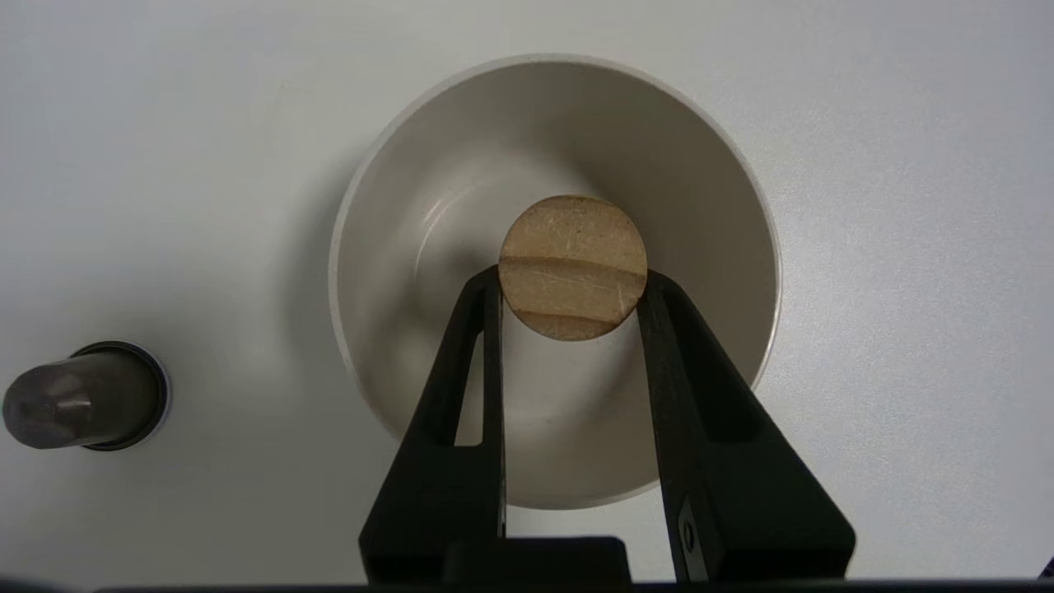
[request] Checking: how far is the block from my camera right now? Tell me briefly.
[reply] Approximately 4.7 inches.
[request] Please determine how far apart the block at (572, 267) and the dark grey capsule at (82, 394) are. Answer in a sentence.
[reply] My estimate is 5.9 inches.
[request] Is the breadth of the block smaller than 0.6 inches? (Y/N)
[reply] N
